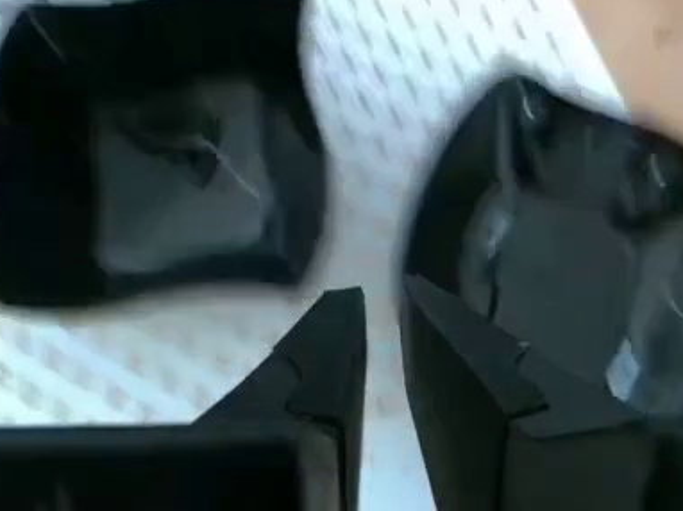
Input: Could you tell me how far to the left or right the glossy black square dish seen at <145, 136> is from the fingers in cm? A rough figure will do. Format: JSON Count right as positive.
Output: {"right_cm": -6}
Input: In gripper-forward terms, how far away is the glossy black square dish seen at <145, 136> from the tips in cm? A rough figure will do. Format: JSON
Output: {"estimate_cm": 7}
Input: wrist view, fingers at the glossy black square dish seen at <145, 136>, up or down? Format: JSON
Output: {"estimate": "up"}
